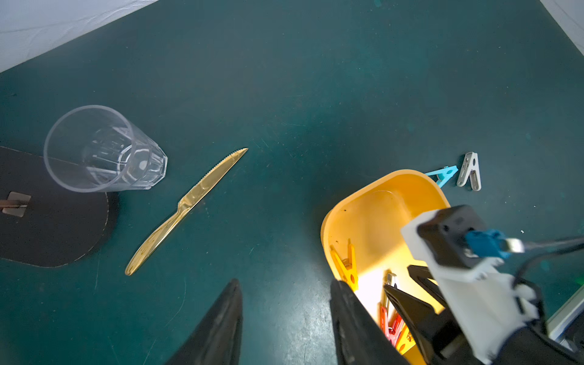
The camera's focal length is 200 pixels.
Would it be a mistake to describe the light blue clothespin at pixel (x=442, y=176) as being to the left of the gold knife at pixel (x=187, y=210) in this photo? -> yes
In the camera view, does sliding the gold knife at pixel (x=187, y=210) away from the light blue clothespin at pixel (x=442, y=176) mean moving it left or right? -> left
